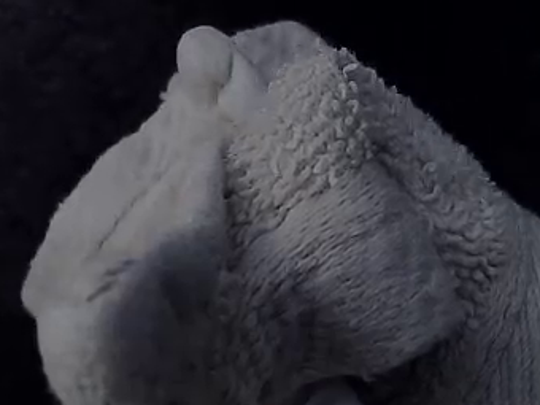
Question: Which is the more faraway one, the point at (440, 396) or the point at (140, 100)?
Answer: The point at (140, 100)

Question: From this vantage point, how far off is the point at (0, 165)? Give it in centimetres. No need to be exact. Spell it out.
Answer: Twenty-six centimetres

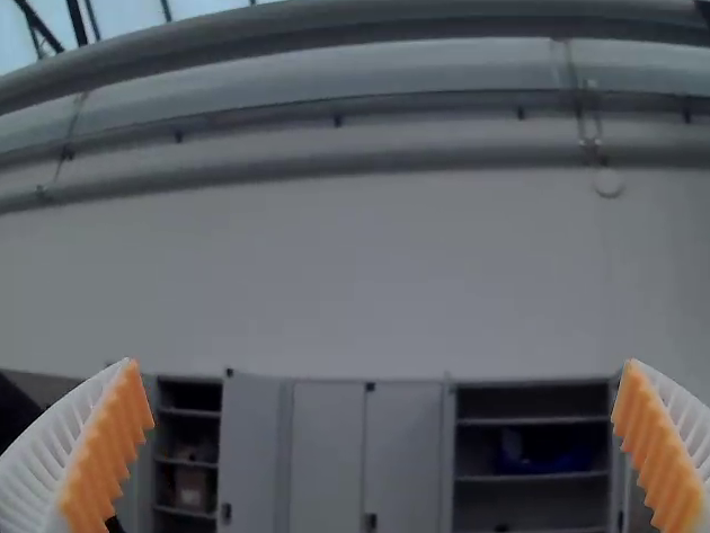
Question: Which is the more faraway one, the point at (456, 436) or the point at (240, 277)?
Answer: The point at (240, 277)

Question: From this vantage point, how far off is the point at (477, 409)? Give it in centimetres. No need to be exact. Spell it out.
Answer: Three hundred seventy-two centimetres

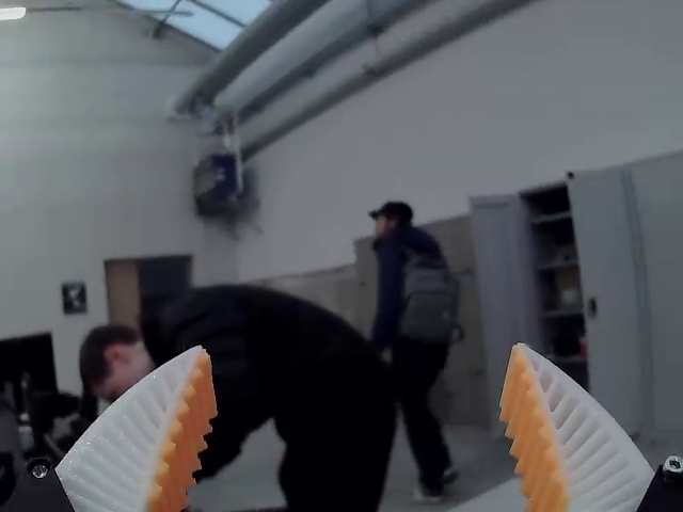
Question: Which is the more faraway one, the point at (669, 145) or the point at (37, 237)?
Answer: The point at (37, 237)

Question: From this vantage point, how far off is the point at (265, 161)? Give it in centimetres. No need to be exact. Spell it out.
Answer: Seven hundred ninety-three centimetres

